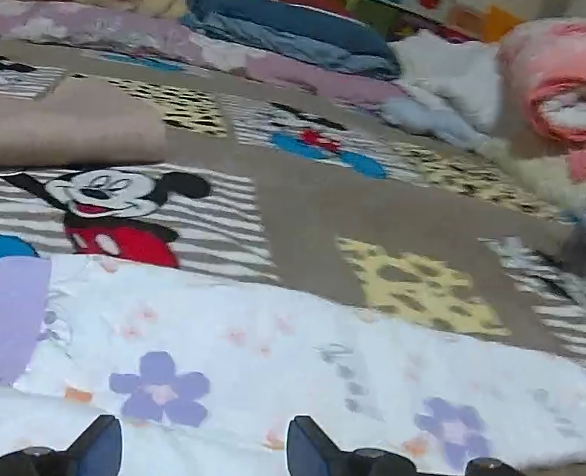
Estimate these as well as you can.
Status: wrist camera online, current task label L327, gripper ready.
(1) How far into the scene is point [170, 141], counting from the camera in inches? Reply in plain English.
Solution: In this image, the depth of point [170, 141] is roughly 22.0 inches.
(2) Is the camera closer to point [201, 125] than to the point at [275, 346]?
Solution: no
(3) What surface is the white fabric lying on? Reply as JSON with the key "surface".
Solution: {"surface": "brown patterned fabric, like a bedspread or blanket"}
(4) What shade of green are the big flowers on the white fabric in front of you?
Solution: They're purple, not green.
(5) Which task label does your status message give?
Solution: Task label L327.
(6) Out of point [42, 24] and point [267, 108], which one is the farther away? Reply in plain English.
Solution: Of point [42, 24] and point [267, 108], the more remote from the camera is point [42, 24].
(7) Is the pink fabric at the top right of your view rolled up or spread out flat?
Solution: It is rolled or folded up into a bundle.
